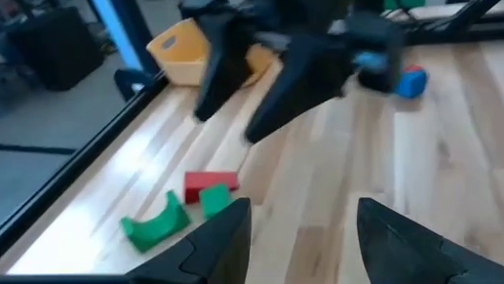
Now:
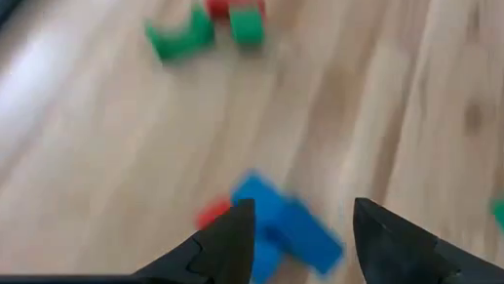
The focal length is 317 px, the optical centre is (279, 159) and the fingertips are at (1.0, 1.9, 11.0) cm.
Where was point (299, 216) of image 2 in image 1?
out of view
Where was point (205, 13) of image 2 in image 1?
[180, 199]
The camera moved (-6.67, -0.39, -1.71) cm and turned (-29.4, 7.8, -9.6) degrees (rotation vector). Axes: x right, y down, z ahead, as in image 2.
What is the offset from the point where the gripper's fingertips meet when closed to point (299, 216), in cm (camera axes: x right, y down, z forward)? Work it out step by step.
In image 1: out of view, so can't triangulate
Depth by eye: about 24.6 cm
Right of the camera = (x - centre x) * depth / focal length = (299 - 279) * 24.6 / 317 = 1.6 cm
Down from the camera = (y - centre y) * depth / focal length = (216 - 159) * 24.6 / 317 = 4.4 cm
Offset = (right, down, depth) - fingertips = (1.6, 4.4, 24.6) - (1.0, 1.9, 11.0) = (0.6, 2.5, 13.6) cm
Would closing now pinch that exact spot? no
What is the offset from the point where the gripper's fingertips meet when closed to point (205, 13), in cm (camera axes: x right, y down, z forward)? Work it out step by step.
In image 1: (180, 199)
Lens distortion: small
With the camera's turn undone = (180, 199) rotated by (29.4, -7.8, 9.6) degrees = (127, 3)
Shift in x = 127 - 205 = -78 px
Pixels from centre = 127 - 279 = -152 px
Depth = (focal length * move right - pixels from centre * move ahead) / shift = (317 * (-6.67) - (-152) * (-1.71)) / (-78) = (-2114.39 - 259.92) / (-78) = -2374.31 / (-78) = 30.4 cm
Right of the camera = (x - centre x) * depth / focal length = (205 - 279) * 30.4 / 317 = -7.1 cm
Down from the camera = (y - centre y) * depth / focal length = (13 - 159) * 30.4 / 317 = -14.0 cm
Offset = (right, down, depth) - fingertips = (-7.1, -14.0, 30.4) - (1.0, 1.9, 11.0) = (-8.1, -15.9, 19.4) cm
Would closing now pinch that exact spot? no
